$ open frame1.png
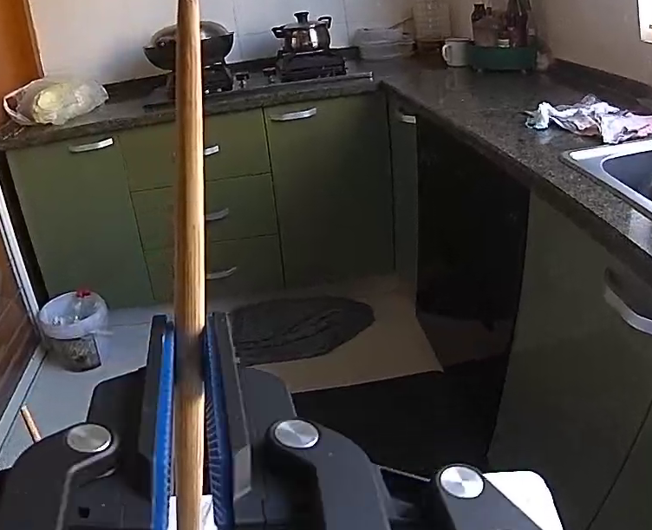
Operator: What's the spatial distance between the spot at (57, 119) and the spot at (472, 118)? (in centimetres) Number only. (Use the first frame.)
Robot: 129
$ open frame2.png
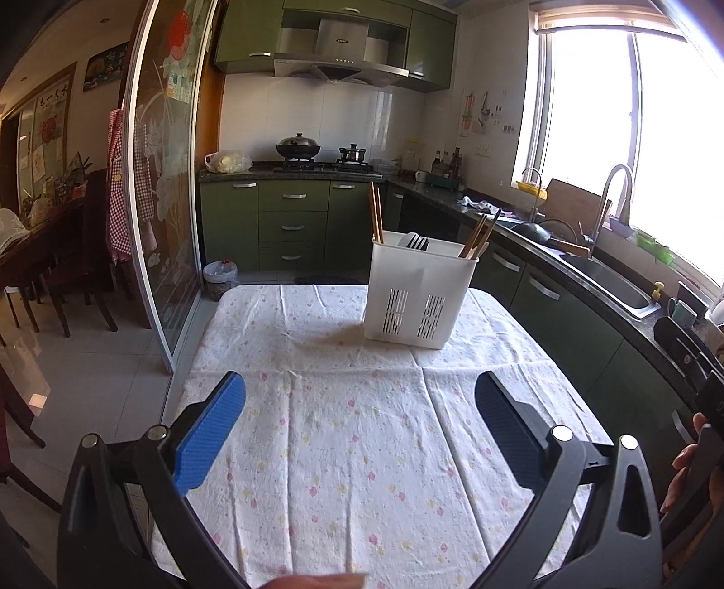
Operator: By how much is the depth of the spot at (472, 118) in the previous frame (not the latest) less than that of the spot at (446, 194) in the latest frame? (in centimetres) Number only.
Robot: 39
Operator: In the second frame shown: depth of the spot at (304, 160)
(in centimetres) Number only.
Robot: 183
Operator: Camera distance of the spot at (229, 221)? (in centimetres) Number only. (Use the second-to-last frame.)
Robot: 178
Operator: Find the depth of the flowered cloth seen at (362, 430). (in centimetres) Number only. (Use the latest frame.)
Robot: 29
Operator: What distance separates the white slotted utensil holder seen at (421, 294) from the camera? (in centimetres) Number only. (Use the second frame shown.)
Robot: 38
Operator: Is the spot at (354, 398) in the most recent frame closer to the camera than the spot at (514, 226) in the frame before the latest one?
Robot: yes
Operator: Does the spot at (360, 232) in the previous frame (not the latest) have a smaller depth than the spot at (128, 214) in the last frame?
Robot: no
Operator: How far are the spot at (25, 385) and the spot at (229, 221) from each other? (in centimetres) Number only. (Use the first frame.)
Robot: 90
